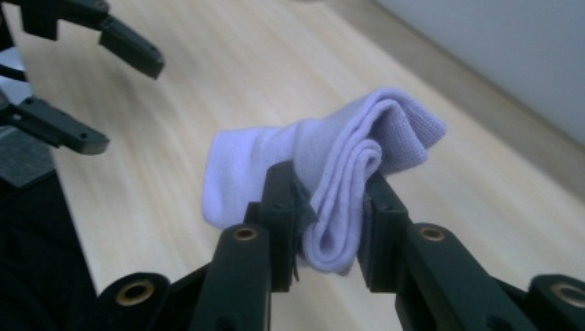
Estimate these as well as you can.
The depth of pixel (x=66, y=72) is 10 inches.
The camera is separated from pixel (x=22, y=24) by 7 inches.
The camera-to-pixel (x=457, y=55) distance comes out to 8 inches.
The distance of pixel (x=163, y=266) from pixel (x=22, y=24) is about 6 inches.
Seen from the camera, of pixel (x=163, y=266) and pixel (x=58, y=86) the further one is pixel (x=58, y=86).
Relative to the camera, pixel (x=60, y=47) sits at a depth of 10 inches.
